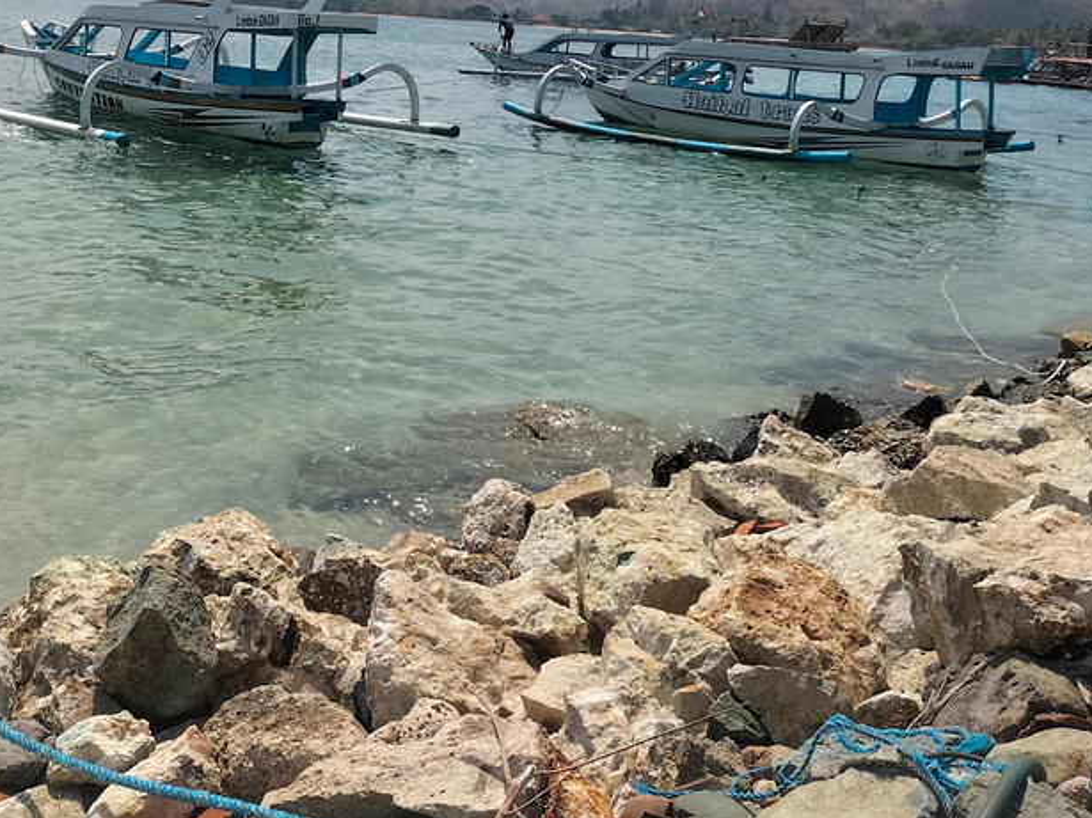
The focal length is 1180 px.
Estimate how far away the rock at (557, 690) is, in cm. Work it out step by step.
Endpoints: (588, 654), (530, 719)
Physical span ≈ 30.6 cm
Span in pixels = √((588 − 530)² + (719 − 654)²) = 87 px
Distance = focal length × physical span ÷ span in pixels = 1180 × 30.6 ÷ 87 = 415.0 cm
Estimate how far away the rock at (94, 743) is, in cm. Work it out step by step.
Endpoints: (46, 778), (154, 737)
Physical span ≈ 36.4 cm
Span in pixels = √((154 − 46)² + (778 − 737)²) = 116 px
Distance = focal length × physical span ÷ span in pixels = 1180 × 36.4 ÷ 116 = 370.3 cm
